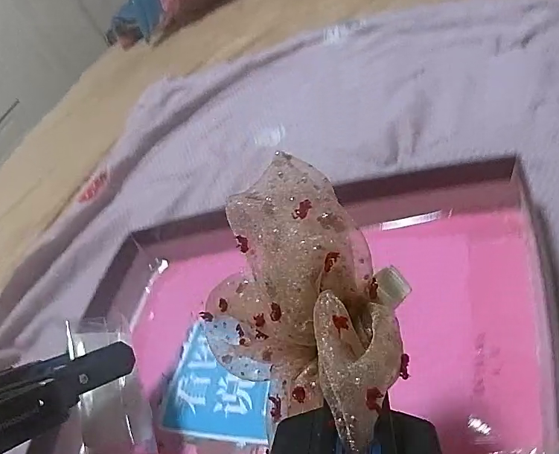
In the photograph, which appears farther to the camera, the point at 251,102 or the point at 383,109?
the point at 251,102

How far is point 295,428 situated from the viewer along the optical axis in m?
0.09

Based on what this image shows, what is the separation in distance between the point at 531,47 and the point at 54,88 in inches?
103.30

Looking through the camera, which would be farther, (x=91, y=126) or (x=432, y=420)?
(x=91, y=126)

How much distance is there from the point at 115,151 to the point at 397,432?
57.5 cm

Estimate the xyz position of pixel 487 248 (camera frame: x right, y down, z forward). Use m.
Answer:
(0.116, 0.011, 0.239)

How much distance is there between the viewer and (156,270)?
14.88 inches

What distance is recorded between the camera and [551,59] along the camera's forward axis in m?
0.33

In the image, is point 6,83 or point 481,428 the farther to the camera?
point 6,83

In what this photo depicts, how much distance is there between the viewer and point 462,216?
262mm

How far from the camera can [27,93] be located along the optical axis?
2210mm

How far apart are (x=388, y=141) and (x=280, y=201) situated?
231 millimetres

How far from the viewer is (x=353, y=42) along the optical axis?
50.5cm

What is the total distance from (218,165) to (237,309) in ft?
1.02

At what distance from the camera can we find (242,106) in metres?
0.51

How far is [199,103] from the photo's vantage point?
22.37 inches

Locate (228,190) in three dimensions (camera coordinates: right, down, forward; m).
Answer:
(-0.045, -0.032, 0.398)
